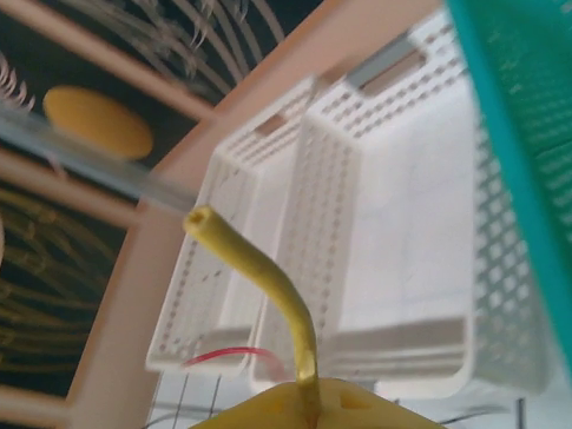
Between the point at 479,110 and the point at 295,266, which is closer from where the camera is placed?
the point at 479,110

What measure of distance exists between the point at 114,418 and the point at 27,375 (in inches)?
6.03

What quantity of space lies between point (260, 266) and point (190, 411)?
615 mm

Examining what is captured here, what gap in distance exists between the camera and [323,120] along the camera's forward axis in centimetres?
49.7

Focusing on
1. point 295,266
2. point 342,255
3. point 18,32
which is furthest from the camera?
point 18,32

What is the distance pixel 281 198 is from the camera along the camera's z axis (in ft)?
2.12

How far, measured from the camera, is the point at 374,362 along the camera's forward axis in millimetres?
380

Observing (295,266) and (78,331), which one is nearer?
(295,266)

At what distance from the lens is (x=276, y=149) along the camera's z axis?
0.67m

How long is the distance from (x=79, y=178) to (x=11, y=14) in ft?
1.01

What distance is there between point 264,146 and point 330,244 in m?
0.25

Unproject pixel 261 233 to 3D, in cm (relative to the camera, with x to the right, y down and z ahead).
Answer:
(-3.4, 2.7, 65.2)

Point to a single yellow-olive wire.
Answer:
[303,354]

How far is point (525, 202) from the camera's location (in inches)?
8.12

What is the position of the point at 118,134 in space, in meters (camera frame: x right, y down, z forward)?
(-0.283, -0.134, 0.804)

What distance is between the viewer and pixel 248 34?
22.30 inches

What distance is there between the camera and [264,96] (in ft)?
2.14

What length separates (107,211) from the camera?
0.86 metres
